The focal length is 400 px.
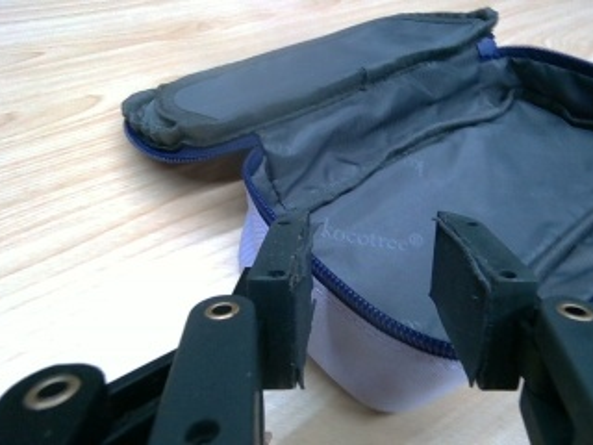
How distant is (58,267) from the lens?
0.162 metres

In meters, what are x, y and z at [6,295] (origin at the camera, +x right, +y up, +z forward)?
(-0.104, -0.026, 0.154)

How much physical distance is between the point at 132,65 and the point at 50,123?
66 mm

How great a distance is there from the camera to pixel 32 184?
0.191 meters

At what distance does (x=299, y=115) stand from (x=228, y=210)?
55mm

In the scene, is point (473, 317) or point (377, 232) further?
point (377, 232)

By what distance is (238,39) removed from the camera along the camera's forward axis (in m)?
0.288

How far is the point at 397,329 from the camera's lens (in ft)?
0.301

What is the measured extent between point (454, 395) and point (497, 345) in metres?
0.073

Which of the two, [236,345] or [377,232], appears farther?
[377,232]

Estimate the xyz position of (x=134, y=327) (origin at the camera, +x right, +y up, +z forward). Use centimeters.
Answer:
(-5.7, -3.7, 14.7)

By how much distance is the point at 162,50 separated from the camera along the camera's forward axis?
10.74 inches

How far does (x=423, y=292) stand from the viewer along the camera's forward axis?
0.153 meters

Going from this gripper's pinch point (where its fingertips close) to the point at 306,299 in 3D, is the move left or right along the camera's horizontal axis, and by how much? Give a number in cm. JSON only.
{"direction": "left", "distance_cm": 1.8}

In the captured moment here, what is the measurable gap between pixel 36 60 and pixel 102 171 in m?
0.118

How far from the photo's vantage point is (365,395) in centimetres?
12.7

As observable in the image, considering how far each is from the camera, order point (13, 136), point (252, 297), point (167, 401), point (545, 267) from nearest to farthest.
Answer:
point (167, 401) → point (252, 297) → point (545, 267) → point (13, 136)

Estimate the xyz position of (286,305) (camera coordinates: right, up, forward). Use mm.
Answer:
(-2, -15, 73)

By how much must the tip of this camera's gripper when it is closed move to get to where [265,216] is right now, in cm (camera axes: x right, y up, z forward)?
(-3.1, 1.0, 3.0)

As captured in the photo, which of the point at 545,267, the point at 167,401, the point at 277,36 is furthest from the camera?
the point at 277,36

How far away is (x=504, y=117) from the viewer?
0.221 m

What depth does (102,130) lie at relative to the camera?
0.217m

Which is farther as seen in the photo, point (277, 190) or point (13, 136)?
point (13, 136)

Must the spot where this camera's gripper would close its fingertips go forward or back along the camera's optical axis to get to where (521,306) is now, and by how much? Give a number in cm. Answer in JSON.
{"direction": "back", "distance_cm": 4.4}

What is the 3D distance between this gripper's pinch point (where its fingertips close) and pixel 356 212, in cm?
7.2

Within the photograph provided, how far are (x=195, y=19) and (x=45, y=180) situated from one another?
17.8 cm
